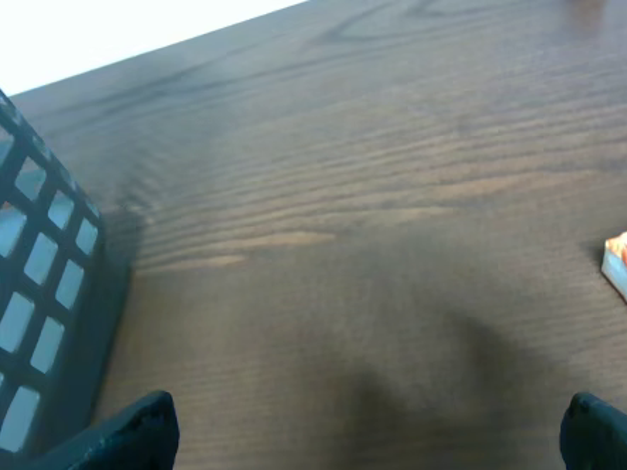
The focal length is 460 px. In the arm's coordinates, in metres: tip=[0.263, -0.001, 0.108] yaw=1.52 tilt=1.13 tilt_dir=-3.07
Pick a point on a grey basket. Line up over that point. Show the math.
Grey basket: at (17, 282)
Going straight down, the gripper lands: below the picture
Error right in the picture ≈ -0.174 m
Error up in the picture ≈ 0.085 m
Picture right, in the arm's axes = (cos(yaw), sin(yaw)) = (cos(1.52), sin(1.52)) = (0.051, 0.999)
Picture up, in the arm's axes = (-sin(yaw), cos(yaw)) = (-0.999, 0.051)
Move = error right × picture right + error up × picture up = -0.174 × (0.051, 0.999) + 0.085 × (-0.999, 0.051) = (-0.094, -0.169) m
Target = tip + move = (0.263, -0.001) + (-0.094, -0.169) = (0.169, -0.170) m
Length of the move = √((-0.094)² + (-0.169)²) = 0.193 m
Lined up already (within 0.02 m)? 0.193 ≥ 0.02, so no
